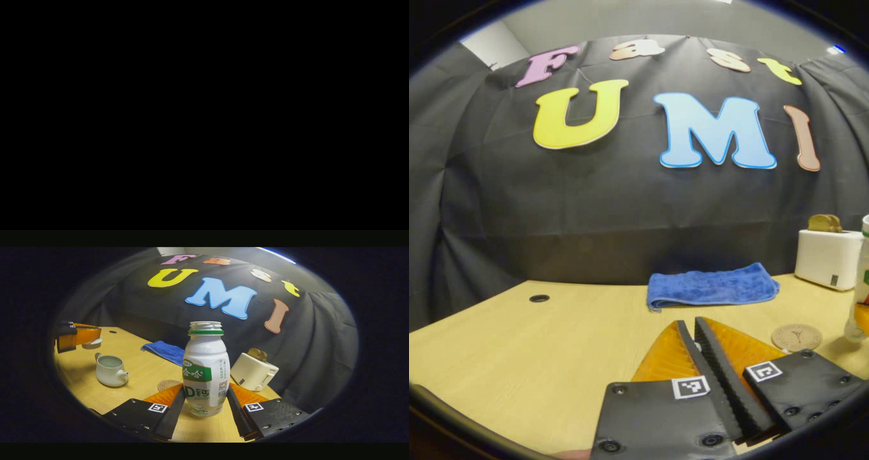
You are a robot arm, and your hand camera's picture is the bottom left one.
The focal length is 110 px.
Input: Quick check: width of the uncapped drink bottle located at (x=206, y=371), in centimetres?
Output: 5.4 cm
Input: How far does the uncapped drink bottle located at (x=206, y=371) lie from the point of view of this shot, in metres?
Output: 0.104 m
